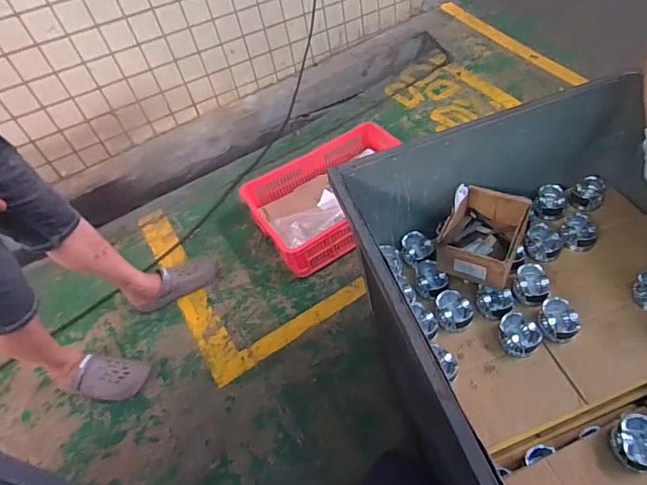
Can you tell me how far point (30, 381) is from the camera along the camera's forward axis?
1467mm

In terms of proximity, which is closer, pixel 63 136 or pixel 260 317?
pixel 260 317

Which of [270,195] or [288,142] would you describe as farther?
[288,142]

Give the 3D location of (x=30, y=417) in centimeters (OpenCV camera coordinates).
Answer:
(-83.6, 50.6, 139.2)

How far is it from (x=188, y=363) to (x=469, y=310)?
2.962 feet

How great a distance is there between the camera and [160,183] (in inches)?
82.99

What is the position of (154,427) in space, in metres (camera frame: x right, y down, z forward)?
(-0.457, 0.509, 1.289)

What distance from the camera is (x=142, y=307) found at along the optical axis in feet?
5.100

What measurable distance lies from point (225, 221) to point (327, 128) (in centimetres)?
63.4

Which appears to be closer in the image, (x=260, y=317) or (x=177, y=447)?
(x=177, y=447)

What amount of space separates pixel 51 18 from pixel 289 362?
1453 millimetres

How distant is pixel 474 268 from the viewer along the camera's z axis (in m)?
0.887

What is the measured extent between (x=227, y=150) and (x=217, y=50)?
428 mm

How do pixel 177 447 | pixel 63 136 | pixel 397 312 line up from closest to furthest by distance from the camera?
pixel 397 312
pixel 177 447
pixel 63 136

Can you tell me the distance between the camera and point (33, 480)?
2.591ft

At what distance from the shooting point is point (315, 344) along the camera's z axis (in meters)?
1.383

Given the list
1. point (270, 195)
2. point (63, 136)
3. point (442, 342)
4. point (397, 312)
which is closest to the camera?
point (397, 312)

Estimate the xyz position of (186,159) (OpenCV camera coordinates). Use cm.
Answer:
(-61.1, -37.8, 210.3)

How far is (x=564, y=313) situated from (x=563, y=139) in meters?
0.392

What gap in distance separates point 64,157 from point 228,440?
54.87 inches

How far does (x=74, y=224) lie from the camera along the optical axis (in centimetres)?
128.4

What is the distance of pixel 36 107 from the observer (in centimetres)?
181.4

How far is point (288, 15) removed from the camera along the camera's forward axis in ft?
6.549
